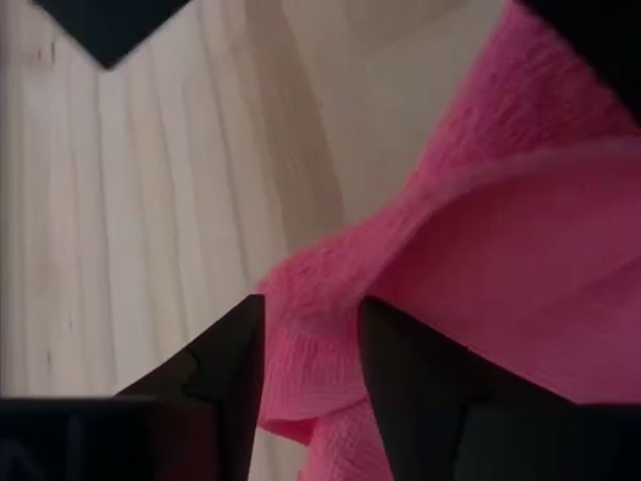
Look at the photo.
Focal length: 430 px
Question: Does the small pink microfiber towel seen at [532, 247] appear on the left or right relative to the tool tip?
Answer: right

